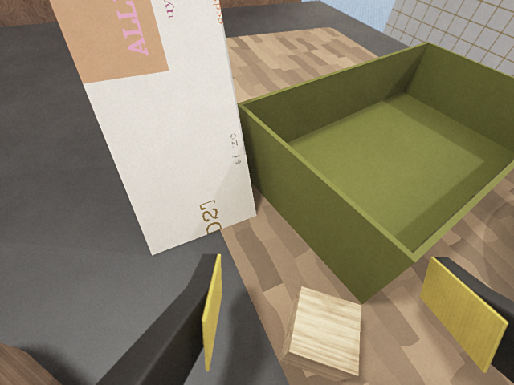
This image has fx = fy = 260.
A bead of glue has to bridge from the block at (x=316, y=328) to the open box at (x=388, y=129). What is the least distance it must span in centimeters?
Roughly 1.7 centimeters.
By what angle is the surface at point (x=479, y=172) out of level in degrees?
Roughly 0°.
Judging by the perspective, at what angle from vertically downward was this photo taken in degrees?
Roughly 40°.
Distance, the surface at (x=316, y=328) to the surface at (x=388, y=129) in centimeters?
Roughly 22.5 centimeters.
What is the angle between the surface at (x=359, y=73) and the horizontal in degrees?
Roughly 90°.
